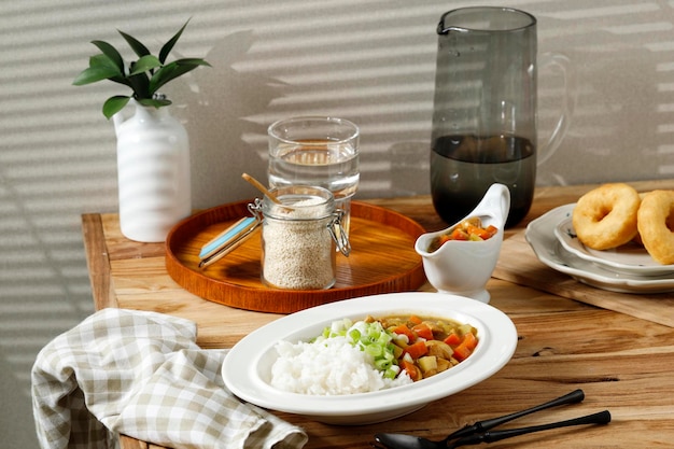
<question>Now find how far the wooden tray near (243, 268) is from the drinking glass near (317, 157). Give it in feet. Tell me briefly.</question>
<answer>About 0.5 feet apart.</answer>
<question>Is the breadth of the white ceramic vase smaller than 0.4 feet?</question>
<answer>Yes</answer>
<question>How wide is the glass jar, so I know how far to open the claw (feet)? Tell me briefly.</question>
<answer>Probably around 0.3 feet.</answer>
<question>Give the true size of the white ceramic vase along its longest axis. Give it in feet. Tell me briefly.</question>
<answer>It comes to about 0.5 feet.</answer>
<question>need width of the white gravy boat
Give it in feet. Tell me briefly.</question>
<answer>Best guess: 0.2 feet.</answer>
<question>When you look at this photo, can you tell me which of the two, the white plate near (373, 404) or the drinking glass, is positioned farther away from the camera that took it? Tell me briefly.</question>
<answer>The drinking glass is the more distant one.</answer>
<question>the drinking glass how wide
Give it in feet. Tell me briefly.</question>
<answer>Maybe 0.3 feet.</answer>
